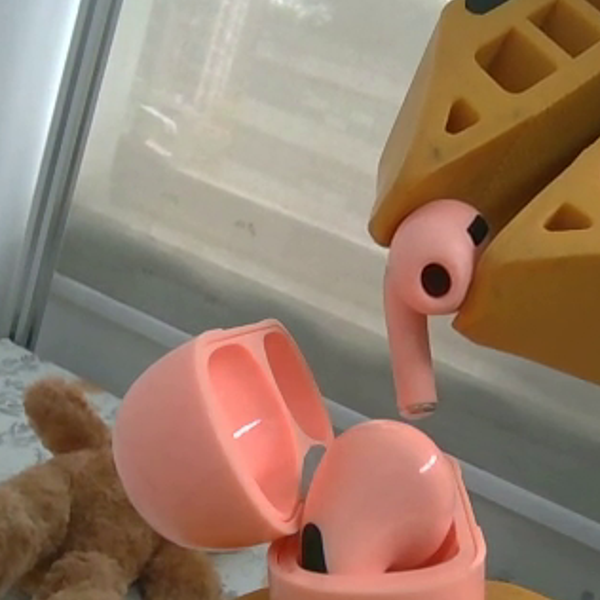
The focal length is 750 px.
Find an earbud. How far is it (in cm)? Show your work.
Location: (380, 502)
Opposite edges: (306, 496), (458, 496)
Size in the image = 458 − 306 = 152 px
Actual size ≈ 1.5 cm
Depth = focal length × actual size / size in the image = 750 × 1.5 / 152 = 7.4 cm
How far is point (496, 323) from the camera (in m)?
0.11
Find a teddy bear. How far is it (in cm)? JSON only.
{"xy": [56, 534], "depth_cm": 46.1}
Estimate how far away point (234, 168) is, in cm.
86.9
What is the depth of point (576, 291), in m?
0.10
